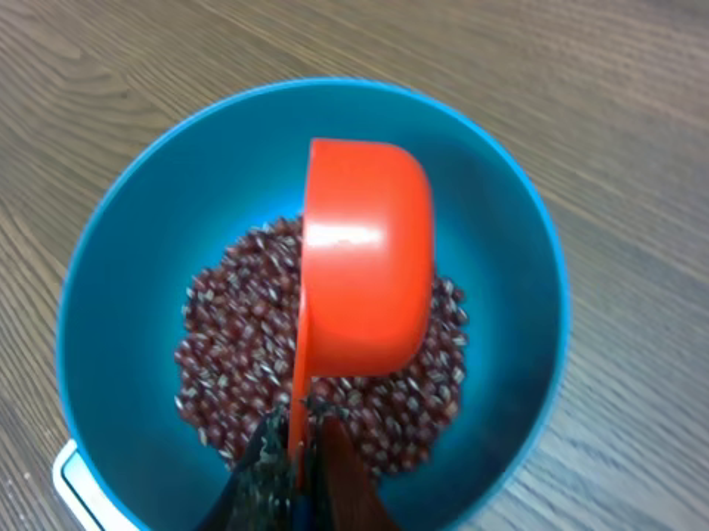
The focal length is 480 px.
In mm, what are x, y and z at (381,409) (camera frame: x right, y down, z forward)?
(10, 54, 182)

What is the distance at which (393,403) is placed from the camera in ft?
0.600

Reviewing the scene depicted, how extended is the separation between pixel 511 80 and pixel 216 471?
0.272m

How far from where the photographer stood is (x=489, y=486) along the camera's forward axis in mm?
129

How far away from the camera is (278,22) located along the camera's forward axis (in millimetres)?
346

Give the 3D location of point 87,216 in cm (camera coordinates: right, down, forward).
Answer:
(-17.5, -3.3, 29.9)

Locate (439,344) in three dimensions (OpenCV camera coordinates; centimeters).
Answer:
(3.3, 3.1, 19.4)

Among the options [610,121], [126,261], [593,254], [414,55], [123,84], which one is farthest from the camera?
[123,84]

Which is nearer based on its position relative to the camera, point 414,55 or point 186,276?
point 186,276

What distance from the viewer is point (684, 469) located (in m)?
0.213

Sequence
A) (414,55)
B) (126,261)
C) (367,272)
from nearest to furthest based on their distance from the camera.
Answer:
(367,272) → (126,261) → (414,55)

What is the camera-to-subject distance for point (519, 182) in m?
0.156

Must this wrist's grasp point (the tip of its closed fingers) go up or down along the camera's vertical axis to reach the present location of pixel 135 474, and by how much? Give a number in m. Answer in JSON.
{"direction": "down", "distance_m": 0.032}

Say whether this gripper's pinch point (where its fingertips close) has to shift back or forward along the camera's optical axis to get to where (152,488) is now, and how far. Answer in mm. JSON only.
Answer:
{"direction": "forward", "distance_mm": 52}

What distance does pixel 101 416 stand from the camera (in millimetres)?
154

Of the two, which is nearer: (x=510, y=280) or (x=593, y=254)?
(x=510, y=280)

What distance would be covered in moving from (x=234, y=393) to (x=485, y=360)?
0.098m

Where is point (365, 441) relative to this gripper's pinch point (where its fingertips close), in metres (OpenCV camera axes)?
(0.012, 0.030, 0.083)

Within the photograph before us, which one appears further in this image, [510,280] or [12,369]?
[12,369]

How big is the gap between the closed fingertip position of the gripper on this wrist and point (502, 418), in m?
0.085

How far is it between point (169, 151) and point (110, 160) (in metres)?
0.164

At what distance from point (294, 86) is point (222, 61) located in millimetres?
188

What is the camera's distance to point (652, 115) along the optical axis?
0.281 meters

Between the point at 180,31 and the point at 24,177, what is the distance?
0.522 feet

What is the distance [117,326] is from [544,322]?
0.499 ft

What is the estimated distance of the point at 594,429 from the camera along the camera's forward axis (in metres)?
0.222

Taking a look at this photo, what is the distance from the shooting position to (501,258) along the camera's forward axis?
179 mm
